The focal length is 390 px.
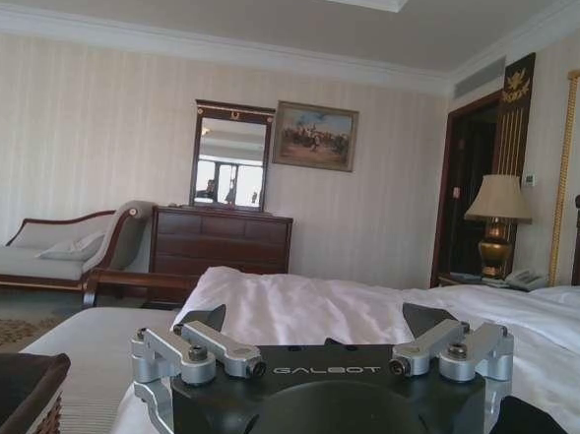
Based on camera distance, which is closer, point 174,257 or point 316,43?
point 174,257

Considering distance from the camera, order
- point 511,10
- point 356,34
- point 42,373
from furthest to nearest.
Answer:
point 356,34, point 511,10, point 42,373

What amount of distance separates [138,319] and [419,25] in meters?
2.918

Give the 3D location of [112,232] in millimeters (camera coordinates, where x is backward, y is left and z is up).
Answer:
(-2831, 1291, -116)

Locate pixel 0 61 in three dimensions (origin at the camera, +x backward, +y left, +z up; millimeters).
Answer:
(-3367, 2495, 1341)

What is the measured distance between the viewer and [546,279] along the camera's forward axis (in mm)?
2327

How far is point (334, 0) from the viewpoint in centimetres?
279.2

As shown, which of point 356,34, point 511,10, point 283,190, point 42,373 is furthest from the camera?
point 283,190

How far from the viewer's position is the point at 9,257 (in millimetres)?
2792

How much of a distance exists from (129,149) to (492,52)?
326.6cm

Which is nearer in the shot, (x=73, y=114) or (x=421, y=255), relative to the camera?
(x=73, y=114)

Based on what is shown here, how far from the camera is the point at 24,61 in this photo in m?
3.396

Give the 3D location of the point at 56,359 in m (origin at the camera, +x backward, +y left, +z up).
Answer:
(-0.589, 0.357, -0.218)

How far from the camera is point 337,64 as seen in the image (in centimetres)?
378.8

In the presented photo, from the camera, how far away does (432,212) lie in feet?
12.953

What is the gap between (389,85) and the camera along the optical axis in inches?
152.04

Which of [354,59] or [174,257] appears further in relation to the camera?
[354,59]

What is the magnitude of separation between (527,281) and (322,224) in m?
1.901

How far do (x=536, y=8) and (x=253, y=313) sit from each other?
115.38 inches

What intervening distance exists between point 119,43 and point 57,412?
3.665m

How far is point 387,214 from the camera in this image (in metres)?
3.887

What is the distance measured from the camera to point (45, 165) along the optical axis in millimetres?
3437

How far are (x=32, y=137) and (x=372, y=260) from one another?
3320 millimetres
